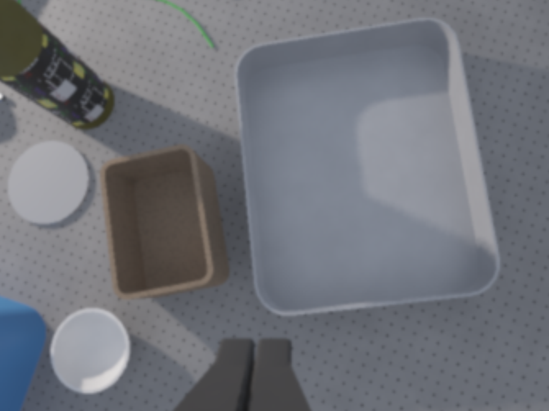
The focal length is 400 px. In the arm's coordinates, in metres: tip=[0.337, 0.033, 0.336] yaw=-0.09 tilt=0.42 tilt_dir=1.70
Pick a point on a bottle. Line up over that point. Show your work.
Bottle: at (9, 45)
Going straight down, the gripper lands at: (308, 306)
Gap right in the picture ≈ -0.235 m
Gap up in the picture ≈ 0.210 m
Picture right, in the arm's axes = (cos(yaw), sin(yaw)) = (cos(-0.09), sin(-0.09)) = (0.996, -0.090)
Picture up, in the arm's axes = (-sin(yaw), cos(yaw)) = (0.090, 0.996)
Move = gap right * picture right + gap up * picture up = -0.235 * (0.996, -0.090) + 0.210 * (0.090, 0.996) = (-0.215, 0.230) m
Target = tip + move = (0.337, 0.033) + (-0.215, 0.230) = (0.122, 0.263) m
Distance to move = sqrt((-0.215)^2 + 0.230^2) = 0.315 m
Lined up already (within 0.02 m)? 0.315 >= 0.02, so no
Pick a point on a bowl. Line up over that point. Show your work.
Bowl: at (90, 351)
Going straight down, the gripper lands at: (308, 306)
Gap right in the picture ≈ -0.228 m
Gap up in the picture ≈ -0.050 m
Picture right, in the arm's axes = (cos(yaw), sin(yaw)) = (cos(-0.09), sin(-0.09)) = (0.996, -0.090)
Picture up, in the arm's axes = (-sin(yaw), cos(yaw)) = (0.090, 0.996)
Move = gap right * picture right + gap up * picture up = -0.228 * (0.996, -0.090) + (-0.050) * (0.090, 0.996) = (-0.232, -0.029) m
Target = tip + move = (0.337, 0.033) + (-0.232, -0.029) = (0.105, 0.004) m
Distance to move = sqrt((-0.232)^2 + (-0.029)^2) = 0.234 m
Lined up already (within 0.02 m)? 0.234 >= 0.02, so no
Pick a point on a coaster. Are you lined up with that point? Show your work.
Coaster: at (48, 182)
Going straight down, the gripper lands at: (308, 306)
Gap right in the picture ≈ -0.295 m
Gap up in the picture ≈ 0.133 m
Picture right, in the arm's axes = (cos(yaw), sin(yaw)) = (cos(-0.09), sin(-0.09)) = (0.996, -0.090)
Picture up, in the arm's axes = (-sin(yaw), cos(yaw)) = (0.090, 0.996)
Move = gap right * picture right + gap up * picture up = -0.295 * (0.996, -0.090) + 0.133 * (0.090, 0.996) = (-0.282, 0.159) m
Target = tip + move = (0.337, 0.033) + (-0.282, 0.159) = (0.055, 0.192) m
Distance to move = sqrt((-0.282)^2 + 0.159^2) = 0.324 m
Lined up (within 0.02 m)? 0.324 >= 0.02, so no
